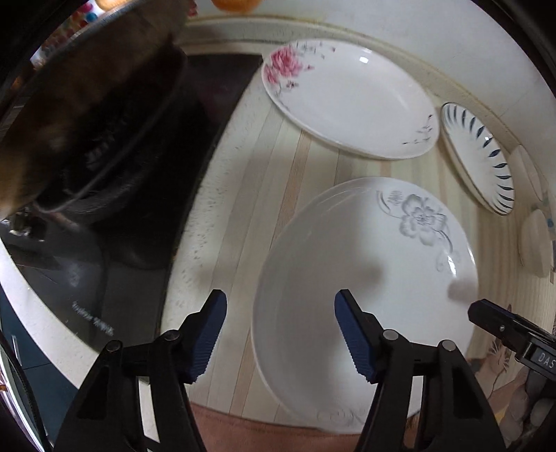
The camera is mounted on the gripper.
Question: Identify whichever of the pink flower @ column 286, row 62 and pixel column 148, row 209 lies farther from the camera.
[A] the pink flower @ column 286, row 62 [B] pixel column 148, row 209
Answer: [A]

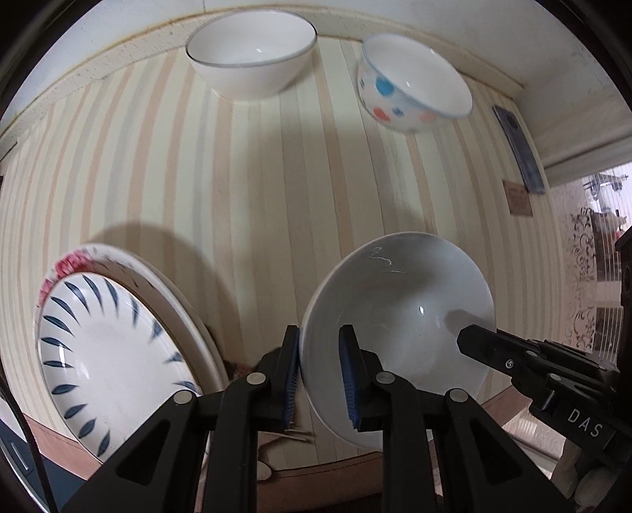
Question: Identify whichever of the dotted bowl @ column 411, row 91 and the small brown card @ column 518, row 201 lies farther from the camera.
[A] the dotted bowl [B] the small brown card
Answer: [B]

